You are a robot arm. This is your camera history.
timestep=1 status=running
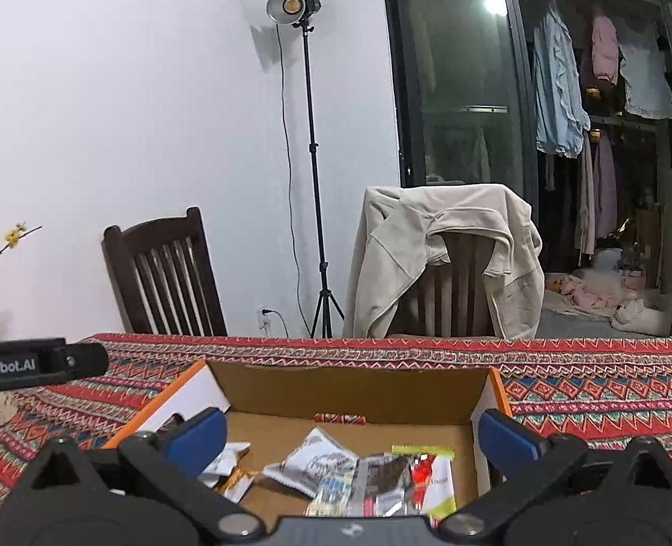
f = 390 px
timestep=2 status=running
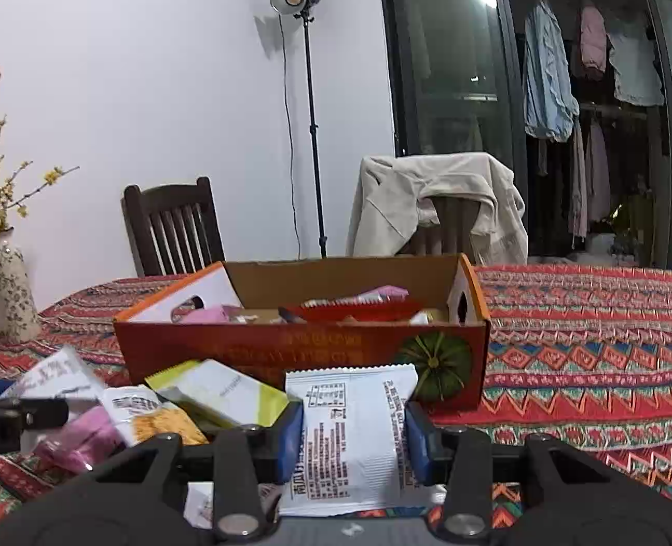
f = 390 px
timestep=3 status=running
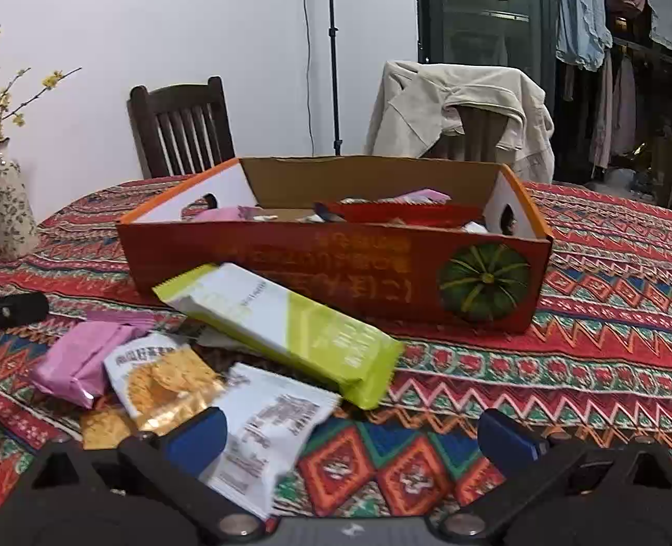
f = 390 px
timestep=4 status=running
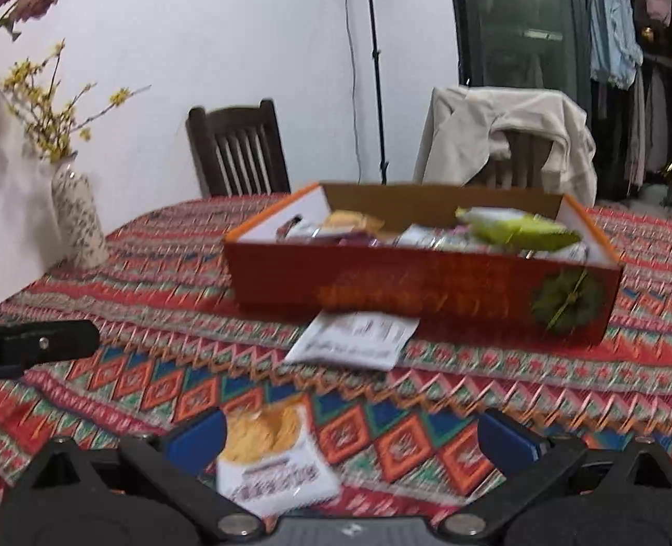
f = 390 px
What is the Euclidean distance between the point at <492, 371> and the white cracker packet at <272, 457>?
155 mm
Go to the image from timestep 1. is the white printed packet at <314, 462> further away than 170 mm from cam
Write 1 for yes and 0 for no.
1
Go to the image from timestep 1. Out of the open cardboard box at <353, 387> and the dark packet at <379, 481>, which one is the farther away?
The open cardboard box
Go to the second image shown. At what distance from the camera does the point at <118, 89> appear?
856 mm
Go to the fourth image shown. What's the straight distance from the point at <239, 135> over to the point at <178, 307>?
826 mm
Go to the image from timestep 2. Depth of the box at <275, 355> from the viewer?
280 mm
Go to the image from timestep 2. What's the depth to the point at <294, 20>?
1675 mm
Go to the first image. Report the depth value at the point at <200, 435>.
105 mm
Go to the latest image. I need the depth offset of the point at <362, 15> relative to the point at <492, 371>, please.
1293 mm
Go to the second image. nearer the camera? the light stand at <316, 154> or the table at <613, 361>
The table
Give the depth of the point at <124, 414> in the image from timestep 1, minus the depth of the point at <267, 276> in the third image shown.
168 mm
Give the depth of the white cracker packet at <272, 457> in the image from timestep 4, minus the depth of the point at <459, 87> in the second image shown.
-1653 mm
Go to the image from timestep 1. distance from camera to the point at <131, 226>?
911 mm
